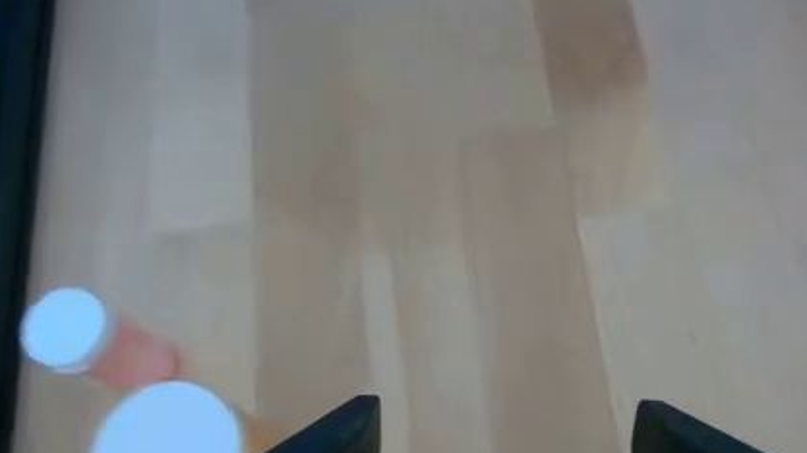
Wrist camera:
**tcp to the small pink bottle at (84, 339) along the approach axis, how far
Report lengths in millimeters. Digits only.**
87

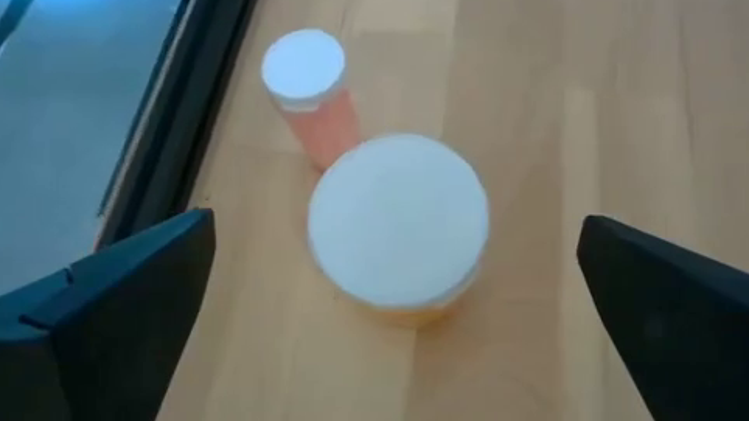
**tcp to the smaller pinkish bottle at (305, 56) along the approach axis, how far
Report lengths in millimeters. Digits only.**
59

